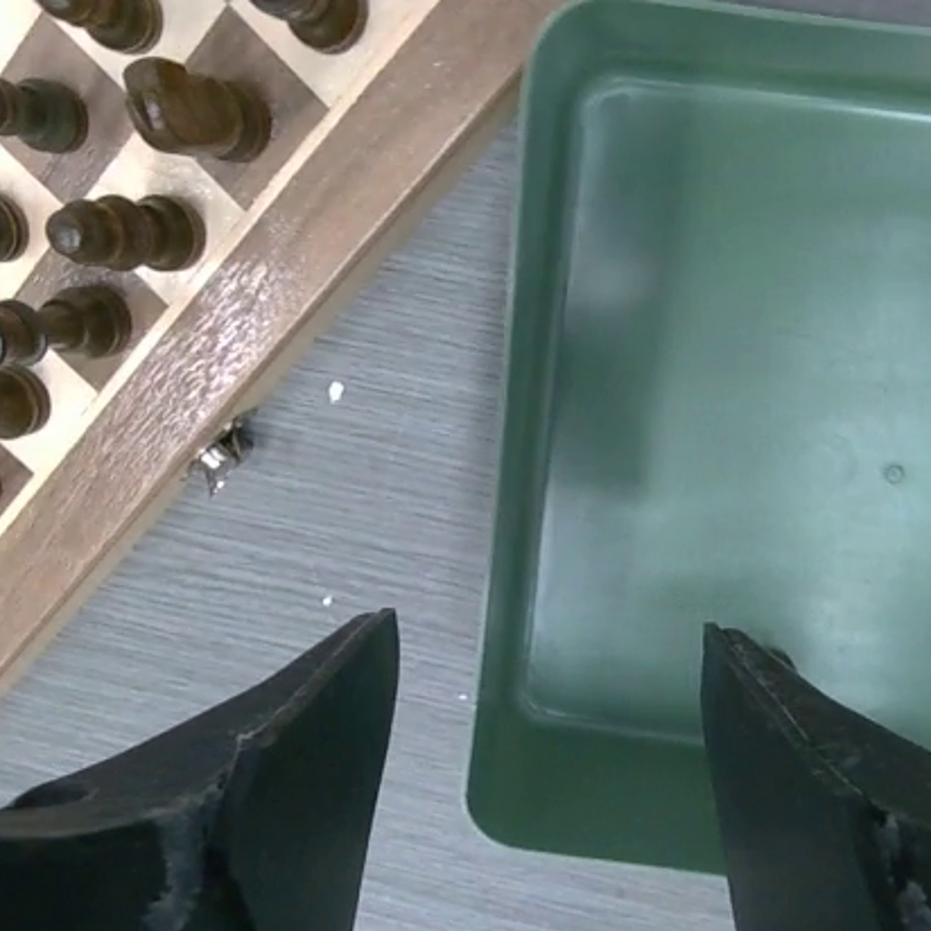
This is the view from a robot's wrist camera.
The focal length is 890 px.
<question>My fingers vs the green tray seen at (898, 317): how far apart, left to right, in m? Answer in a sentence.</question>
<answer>The left/right gap between the gripper fingers and the green tray seen at (898, 317) measures 0.086 m right.</answer>
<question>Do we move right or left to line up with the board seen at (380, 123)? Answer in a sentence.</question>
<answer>The board seen at (380, 123) is positioned to the gripper's left.</answer>
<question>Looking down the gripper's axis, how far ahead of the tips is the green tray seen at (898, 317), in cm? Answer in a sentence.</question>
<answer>Looking down the gripper's axis, the fingertips are behind the green tray seen at (898, 317) by 10.3 cm.</answer>
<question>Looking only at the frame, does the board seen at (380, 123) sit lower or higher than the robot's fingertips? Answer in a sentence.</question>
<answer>The board seen at (380, 123) is higher in the frame.</answer>
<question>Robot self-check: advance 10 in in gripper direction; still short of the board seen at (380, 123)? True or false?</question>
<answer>false</answer>
